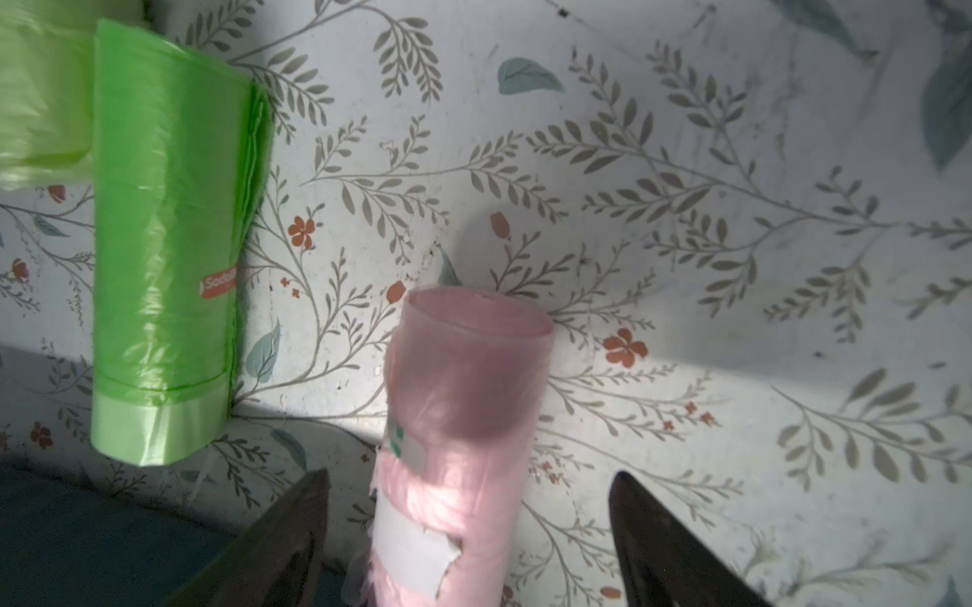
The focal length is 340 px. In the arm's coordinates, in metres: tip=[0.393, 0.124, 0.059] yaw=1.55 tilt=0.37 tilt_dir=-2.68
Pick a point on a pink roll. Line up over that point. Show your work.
Pink roll: at (462, 420)
Going straight down, the gripper lands at: (474, 488)
Error right in the picture ≈ -0.003 m
Error up in the picture ≈ 0.019 m
Picture right, in the arm's axes = (cos(yaw), sin(yaw)) = (cos(1.55), sin(1.55)) = (0.021, 1.000)
Picture up, in the arm's axes = (-sin(yaw), cos(yaw)) = (-1.000, 0.021)
Move = error right × picture right + error up × picture up = -0.003 × (0.021, 1.000) + 0.019 × (-1.000, 0.021) = (-0.019, -0.003) m
Goal = tip + move = (0.393, 0.124) + (-0.019, -0.003) = (0.374, 0.121) m
Distance to move = √((-0.019)² + (-0.003)²) = 0.019 m
Lined up before moving (within 0.02 m)? 0.019 < 0.02, so yes
